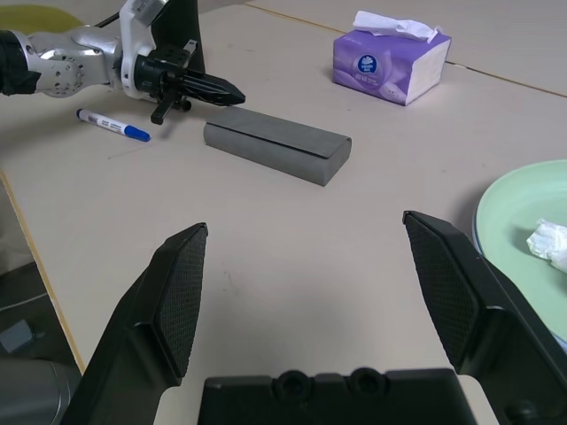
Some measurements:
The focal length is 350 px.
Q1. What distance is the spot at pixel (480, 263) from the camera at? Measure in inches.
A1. about 3.6 in

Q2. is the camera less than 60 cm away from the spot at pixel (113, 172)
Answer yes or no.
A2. yes

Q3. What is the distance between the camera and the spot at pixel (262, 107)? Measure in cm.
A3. about 46.2 cm

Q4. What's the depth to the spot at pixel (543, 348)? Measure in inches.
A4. about 2.7 in

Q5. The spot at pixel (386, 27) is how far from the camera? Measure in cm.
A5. about 44.4 cm

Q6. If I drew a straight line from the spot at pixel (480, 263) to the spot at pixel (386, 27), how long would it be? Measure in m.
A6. about 0.443 m

